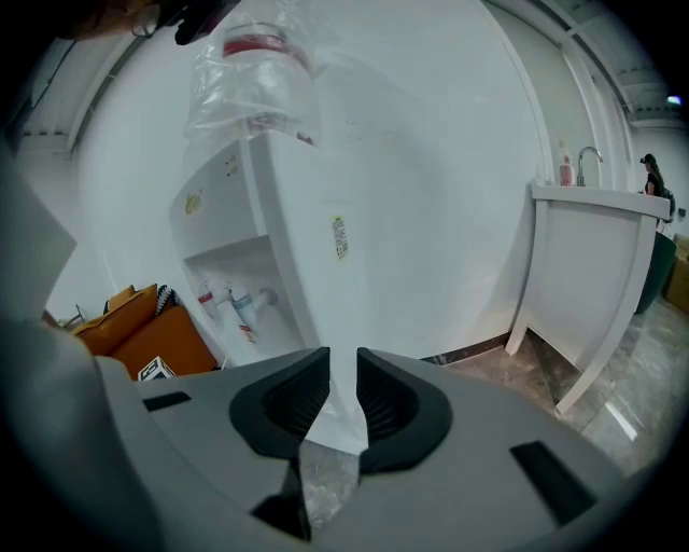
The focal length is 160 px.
> Is the spot at (375, 235) at less than 20 cm from the camera?
1) No
2) Yes
1
> closer to camera: the spot at (252, 198) or the spot at (469, 201)?
1) the spot at (469, 201)
2) the spot at (252, 198)
2
> How much farther from the viewer is the spot at (376, 152) than the spot at (276, 189)?
1) 40.8 cm
2) 65.7 cm
3) 25.3 cm
3
